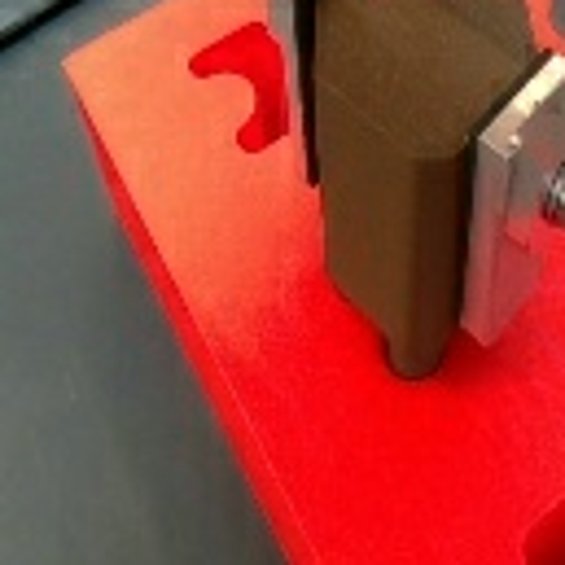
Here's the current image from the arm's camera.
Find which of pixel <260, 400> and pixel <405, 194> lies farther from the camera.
pixel <260, 400>

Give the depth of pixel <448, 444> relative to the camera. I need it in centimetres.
approx. 13.7cm

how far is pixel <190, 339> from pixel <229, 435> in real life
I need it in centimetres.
approx. 2.7cm

